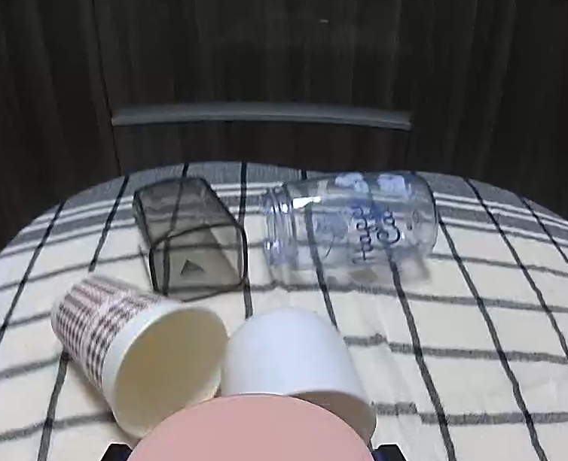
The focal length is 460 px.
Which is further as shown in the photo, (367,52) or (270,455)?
(367,52)

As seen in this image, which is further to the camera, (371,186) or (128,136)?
(128,136)

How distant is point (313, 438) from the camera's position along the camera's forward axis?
0.094 metres

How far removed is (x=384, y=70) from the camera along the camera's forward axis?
82.7 cm

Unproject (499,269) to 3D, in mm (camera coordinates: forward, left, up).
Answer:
(362, -183, -25)

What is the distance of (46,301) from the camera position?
12.24 inches

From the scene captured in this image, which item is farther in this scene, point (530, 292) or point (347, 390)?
point (530, 292)

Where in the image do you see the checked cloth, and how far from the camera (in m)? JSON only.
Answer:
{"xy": [521, 428], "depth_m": 0.229}

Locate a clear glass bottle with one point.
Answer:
[348,225]

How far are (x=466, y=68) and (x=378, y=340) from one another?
0.713 meters

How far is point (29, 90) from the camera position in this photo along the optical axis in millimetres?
844

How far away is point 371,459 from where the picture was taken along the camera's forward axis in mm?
89

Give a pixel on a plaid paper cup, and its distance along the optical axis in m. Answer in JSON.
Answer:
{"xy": [137, 345], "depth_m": 0.192}

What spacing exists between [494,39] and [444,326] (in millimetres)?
705

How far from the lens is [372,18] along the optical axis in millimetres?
775

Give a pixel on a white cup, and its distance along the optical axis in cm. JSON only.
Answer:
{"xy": [295, 360], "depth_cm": 18.9}

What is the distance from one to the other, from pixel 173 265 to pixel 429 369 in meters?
0.201

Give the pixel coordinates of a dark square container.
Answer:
(190, 240)

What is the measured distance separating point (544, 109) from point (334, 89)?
0.432 metres

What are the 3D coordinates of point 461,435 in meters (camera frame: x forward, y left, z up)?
(0.227, -0.102, -0.109)

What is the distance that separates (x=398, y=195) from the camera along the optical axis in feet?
1.045

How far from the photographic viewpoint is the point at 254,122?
0.894m
